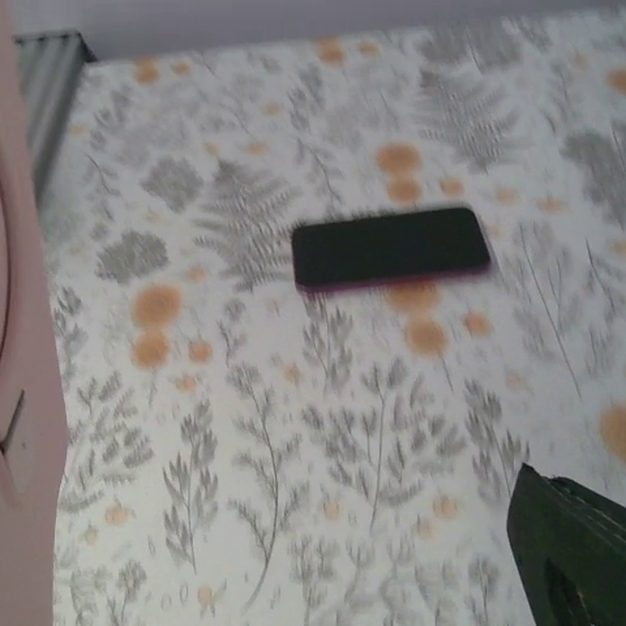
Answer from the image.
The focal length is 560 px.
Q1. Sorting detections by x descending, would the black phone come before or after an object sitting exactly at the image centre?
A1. Before

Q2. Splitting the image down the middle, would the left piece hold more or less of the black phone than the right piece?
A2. Less

